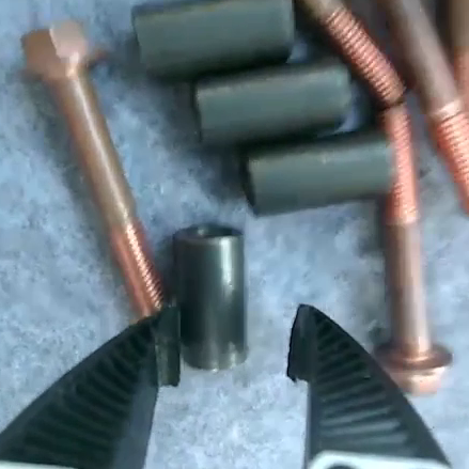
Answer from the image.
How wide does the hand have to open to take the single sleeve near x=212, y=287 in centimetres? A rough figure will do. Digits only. 2
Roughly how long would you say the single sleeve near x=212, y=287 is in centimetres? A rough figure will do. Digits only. 4
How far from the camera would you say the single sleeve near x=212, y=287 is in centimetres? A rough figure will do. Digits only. 12
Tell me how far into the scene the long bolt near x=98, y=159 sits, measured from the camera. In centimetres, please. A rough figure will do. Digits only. 11
